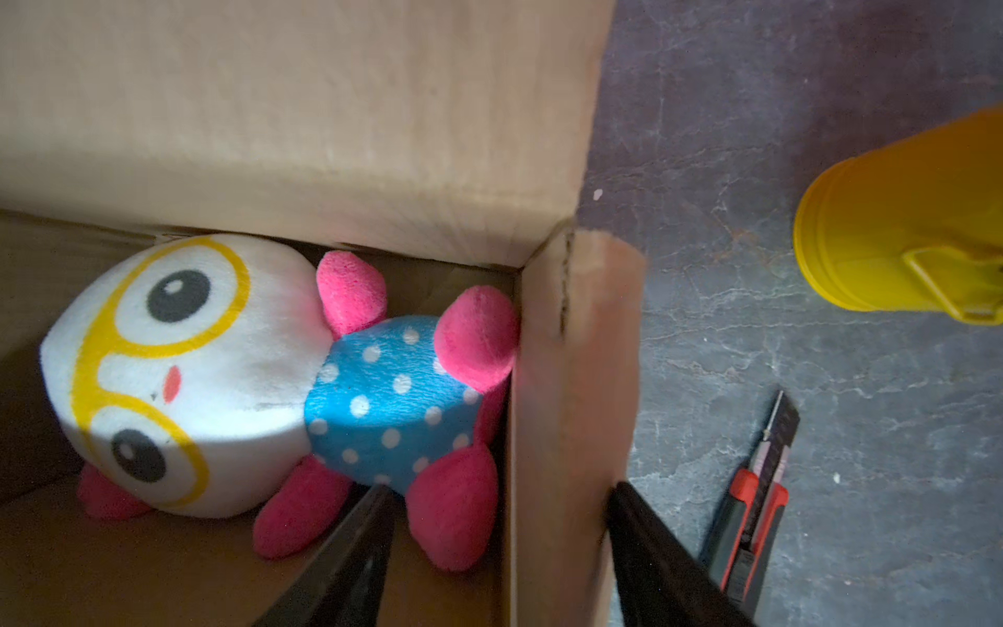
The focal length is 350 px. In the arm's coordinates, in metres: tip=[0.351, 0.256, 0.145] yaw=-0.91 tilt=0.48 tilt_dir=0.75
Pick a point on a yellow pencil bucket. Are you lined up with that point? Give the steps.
Yellow pencil bucket: pixel (900, 214)
Going straight down, the gripper lands at: (497, 434)
Gap right in the image ≈ 0.192 m
Gap up in the image ≈ 0.090 m
Image right, in the arm's axes = (cos(yaw), sin(yaw)) = (cos(-0.91), sin(-0.91)) = (0.614, -0.790)
Image up, in the arm's axes = (-sin(yaw), cos(yaw)) = (0.790, 0.614)
Move = gap right × image right + gap up × image up = 0.192 × (0.614, -0.790) + 0.090 × (0.790, 0.614) = (0.189, -0.096) m
Goal = tip + move = (0.351, 0.256) + (0.189, -0.096) = (0.540, 0.160) m
Length of the move = √(0.189² + (-0.096)²) = 0.212 m
Lined up (within 0.02 m)? 0.212 ≥ 0.02, so no
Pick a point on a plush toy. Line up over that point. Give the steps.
Plush toy: pixel (238, 386)
Going straight down, the gripper lands at: (497, 434)
Gap right in the image ≈ -0.096 m
Gap up in the image ≈ 0.023 m
Image right, in the arm's axes = (cos(yaw), sin(yaw)) = (cos(-0.91), sin(-0.91)) = (0.614, -0.790)
Image up, in the arm's axes = (-sin(yaw), cos(yaw)) = (0.790, 0.614)
Move = gap right × image right + gap up × image up = -0.096 × (0.614, -0.790) + 0.023 × (0.790, 0.614) = (-0.041, 0.090) m
Goal = tip + move = (0.351, 0.256) + (-0.041, 0.090) = (0.310, 0.346) m
Length of the move = √((-0.041)² + 0.090²) = 0.099 m
Lined up before moving (within 0.02 m)? 0.099 ≥ 0.02, so no
